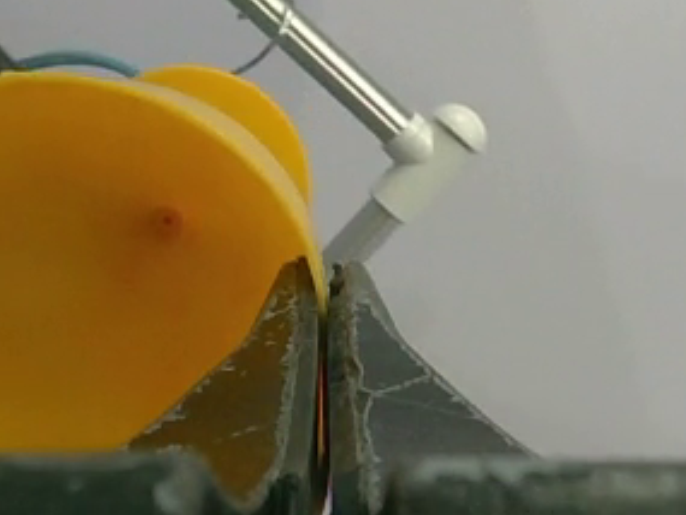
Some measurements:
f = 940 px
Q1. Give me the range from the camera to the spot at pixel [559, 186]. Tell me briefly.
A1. Estimated at 64.3 centimetres.

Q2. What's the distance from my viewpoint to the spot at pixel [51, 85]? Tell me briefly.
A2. Somewhere near 12.7 centimetres.

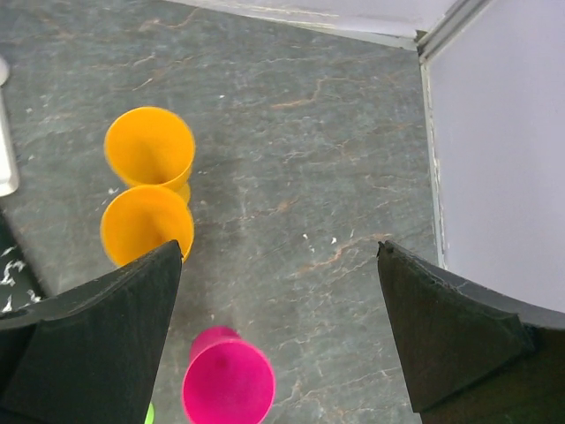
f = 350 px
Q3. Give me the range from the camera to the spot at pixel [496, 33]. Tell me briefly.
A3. Estimated at 54.3 centimetres.

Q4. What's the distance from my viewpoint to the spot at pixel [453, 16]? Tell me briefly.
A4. Somewhere near 61.2 centimetres.

